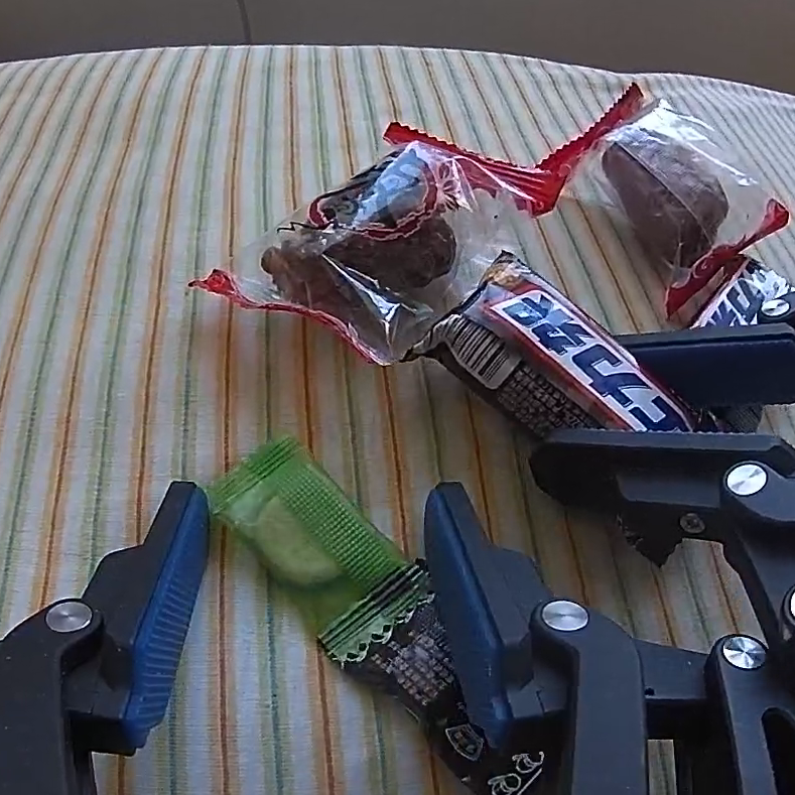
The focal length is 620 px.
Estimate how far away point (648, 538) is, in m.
0.12
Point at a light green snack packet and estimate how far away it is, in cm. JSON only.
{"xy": [281, 505], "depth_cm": 12.0}
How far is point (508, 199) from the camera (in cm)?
15.5
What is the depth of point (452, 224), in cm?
13.9
